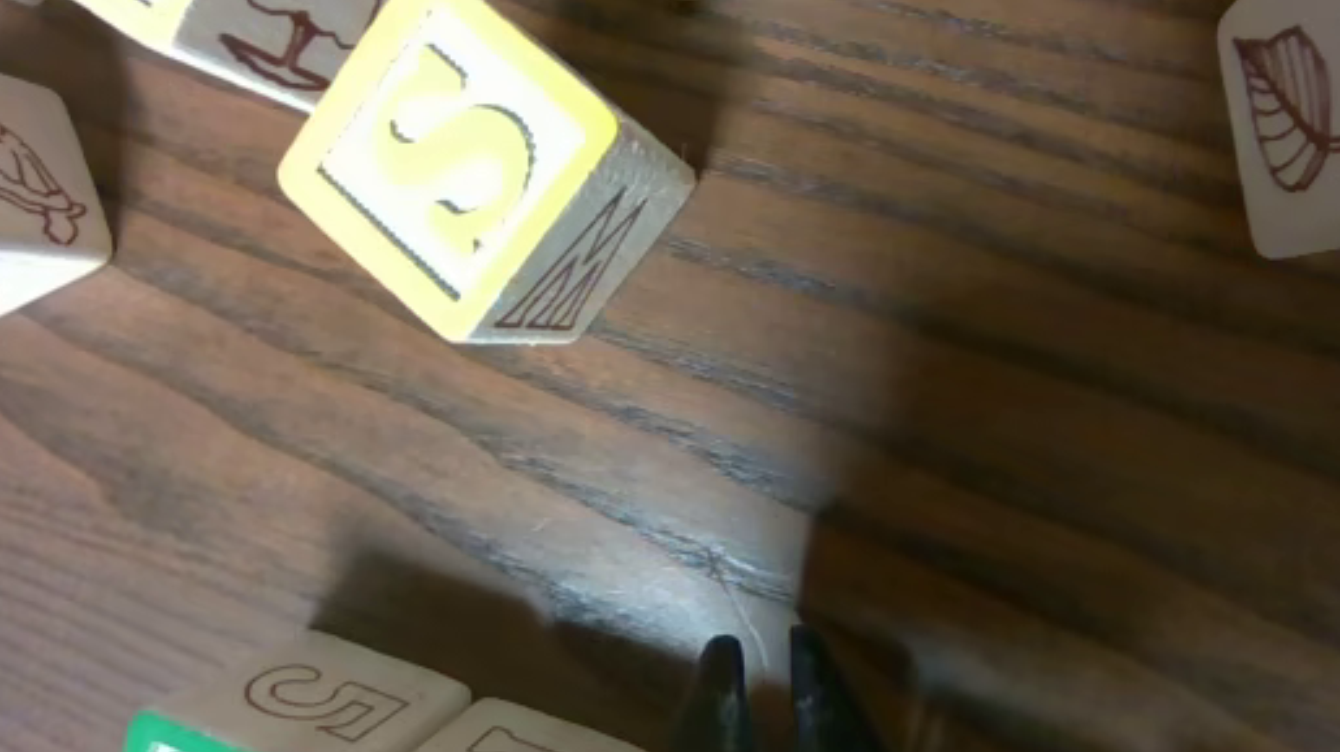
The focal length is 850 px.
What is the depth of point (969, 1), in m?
0.11
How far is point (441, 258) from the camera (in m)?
0.09
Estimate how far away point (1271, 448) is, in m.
0.10
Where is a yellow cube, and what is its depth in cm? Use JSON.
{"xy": [477, 178], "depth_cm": 8.8}
